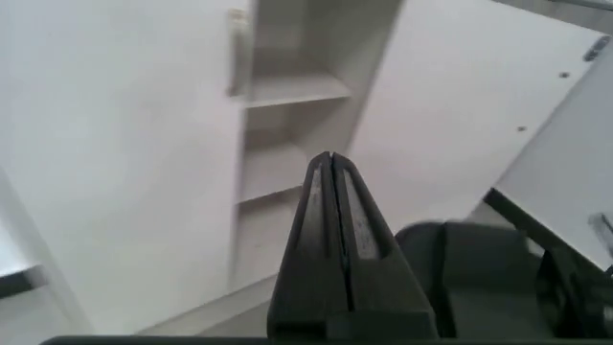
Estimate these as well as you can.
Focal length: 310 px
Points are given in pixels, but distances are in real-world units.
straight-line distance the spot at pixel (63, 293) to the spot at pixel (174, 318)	15.5cm.
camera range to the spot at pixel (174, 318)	41.7cm.
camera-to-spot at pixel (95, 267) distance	30.4cm.
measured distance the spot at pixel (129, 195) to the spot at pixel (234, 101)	13.6cm.
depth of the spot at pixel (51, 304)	29.2cm.
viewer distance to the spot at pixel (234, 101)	32.6cm.
